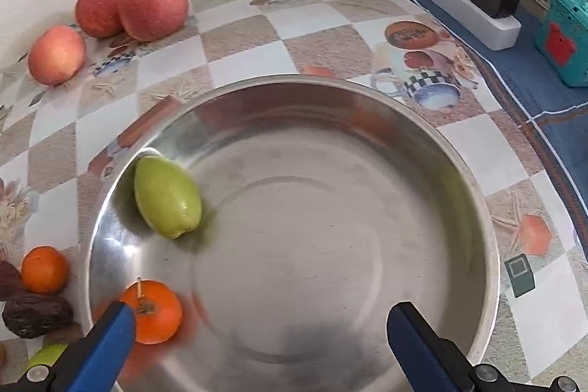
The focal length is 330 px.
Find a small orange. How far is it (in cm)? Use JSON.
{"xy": [43, 266], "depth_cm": 18.4}
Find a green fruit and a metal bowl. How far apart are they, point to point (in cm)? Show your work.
Green fruit: pixel (167, 198), depth ≈ 17.7 cm
Metal bowl: pixel (341, 207), depth ≈ 19.2 cm
Difference across the image ≈ 10.1 cm
Depth difference = 19.2 - 17.7 = 1.5 cm
Straight-line distance = √(difference across the image² + depth difference²) = √(10.1² + 1.5²) = 10.2 cm
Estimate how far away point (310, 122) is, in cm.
20.8
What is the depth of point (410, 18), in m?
0.24
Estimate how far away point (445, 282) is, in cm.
15.6
